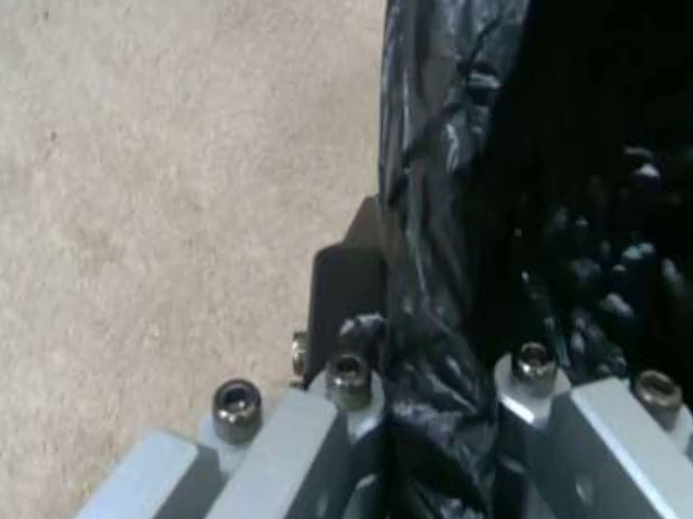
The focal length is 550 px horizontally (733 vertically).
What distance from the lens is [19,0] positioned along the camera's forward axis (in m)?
0.400

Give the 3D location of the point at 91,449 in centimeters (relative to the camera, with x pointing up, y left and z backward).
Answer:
(-7.8, 13.8, -30.1)

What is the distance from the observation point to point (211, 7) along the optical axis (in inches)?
16.34

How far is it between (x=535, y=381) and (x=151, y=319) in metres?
0.272

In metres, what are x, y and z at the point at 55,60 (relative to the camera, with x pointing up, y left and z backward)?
(0.105, 0.204, -0.385)

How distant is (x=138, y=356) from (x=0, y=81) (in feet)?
0.611

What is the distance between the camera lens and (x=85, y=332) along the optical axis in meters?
0.322

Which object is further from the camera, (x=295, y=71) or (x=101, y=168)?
(x=295, y=71)

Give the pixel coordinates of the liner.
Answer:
[446,169]

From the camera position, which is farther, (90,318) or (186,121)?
(186,121)

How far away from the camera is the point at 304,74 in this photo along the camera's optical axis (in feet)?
1.318

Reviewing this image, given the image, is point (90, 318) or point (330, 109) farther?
point (330, 109)

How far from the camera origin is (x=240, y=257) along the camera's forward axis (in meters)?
0.348

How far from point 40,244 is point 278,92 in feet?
0.565

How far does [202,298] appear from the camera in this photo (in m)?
0.336

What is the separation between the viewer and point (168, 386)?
12.47 inches

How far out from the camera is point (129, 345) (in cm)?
32.2

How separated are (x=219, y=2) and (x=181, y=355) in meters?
0.210
